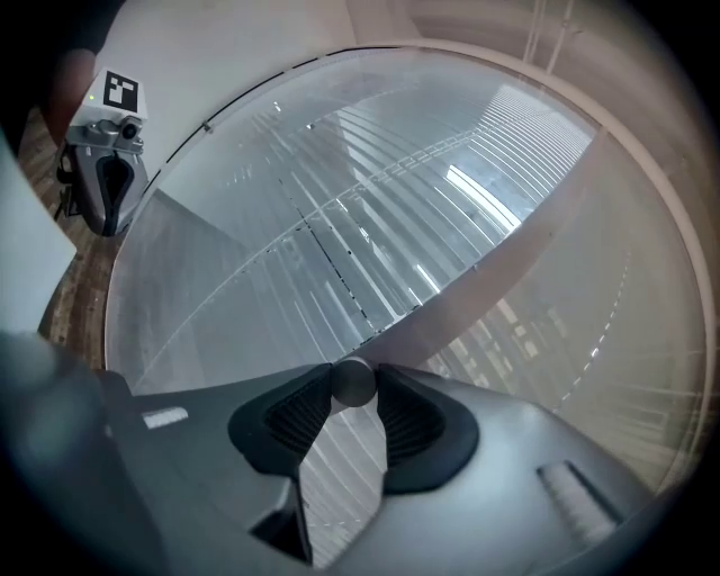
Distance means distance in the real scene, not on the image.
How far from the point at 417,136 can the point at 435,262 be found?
0.202 m

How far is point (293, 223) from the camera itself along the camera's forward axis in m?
0.190

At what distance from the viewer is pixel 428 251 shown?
5.60 inches

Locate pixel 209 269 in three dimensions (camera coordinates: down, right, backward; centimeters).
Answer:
(-1.7, -21.4, -20.3)

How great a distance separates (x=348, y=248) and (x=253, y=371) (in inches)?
6.15

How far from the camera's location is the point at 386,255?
150 millimetres

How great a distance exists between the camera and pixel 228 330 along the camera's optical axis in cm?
16.3

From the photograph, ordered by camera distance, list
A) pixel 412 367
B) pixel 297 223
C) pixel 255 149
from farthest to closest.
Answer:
pixel 255 149
pixel 297 223
pixel 412 367

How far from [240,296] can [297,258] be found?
84 mm

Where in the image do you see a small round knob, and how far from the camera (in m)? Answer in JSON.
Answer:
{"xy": [351, 380], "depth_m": 0.104}

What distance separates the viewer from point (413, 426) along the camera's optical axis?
2.54 inches

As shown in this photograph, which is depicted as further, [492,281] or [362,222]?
[362,222]

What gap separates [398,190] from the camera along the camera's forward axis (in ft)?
0.560

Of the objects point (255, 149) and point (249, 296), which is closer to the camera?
point (249, 296)

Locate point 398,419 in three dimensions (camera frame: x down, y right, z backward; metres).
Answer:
(0.076, 0.023, -0.078)

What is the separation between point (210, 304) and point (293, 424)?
20.6cm

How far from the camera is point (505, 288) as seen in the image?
0.102m

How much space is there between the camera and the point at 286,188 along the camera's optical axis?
0.701 ft
